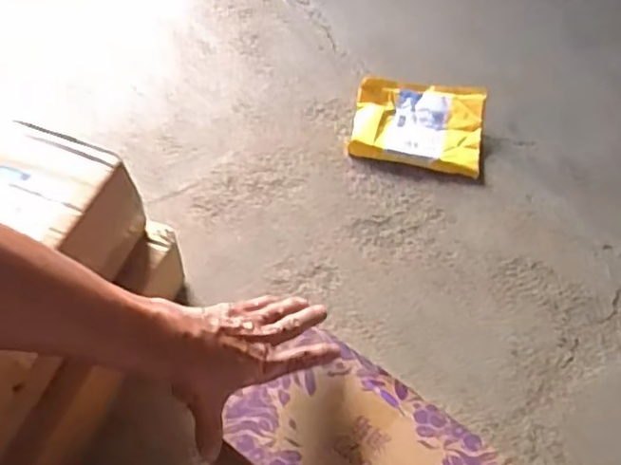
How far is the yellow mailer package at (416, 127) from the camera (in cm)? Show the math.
Edges: (352, 122), (482, 136)
Real size ≈ 18.0 cm
Size in the image = sqrt((482 - 352)^2 + (136 - 122)^2) = 131 px
Focal length ≈ 640 px
Depth = focal length * real size / size in the image = 640 * 18.0 / 131 = 87.9 cm
